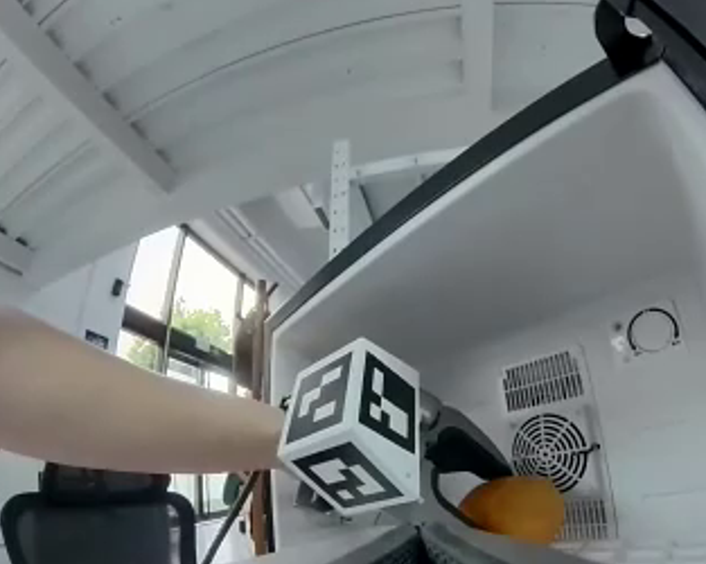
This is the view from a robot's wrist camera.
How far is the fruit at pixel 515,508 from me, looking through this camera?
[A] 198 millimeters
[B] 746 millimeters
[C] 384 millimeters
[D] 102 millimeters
A
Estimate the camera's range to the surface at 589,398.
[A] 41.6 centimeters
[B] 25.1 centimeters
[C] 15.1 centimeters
B
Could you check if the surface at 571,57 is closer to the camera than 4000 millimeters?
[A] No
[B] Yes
B
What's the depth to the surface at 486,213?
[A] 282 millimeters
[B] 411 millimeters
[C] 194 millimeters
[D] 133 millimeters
C
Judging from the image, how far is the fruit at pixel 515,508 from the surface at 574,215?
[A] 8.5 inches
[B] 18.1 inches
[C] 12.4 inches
A
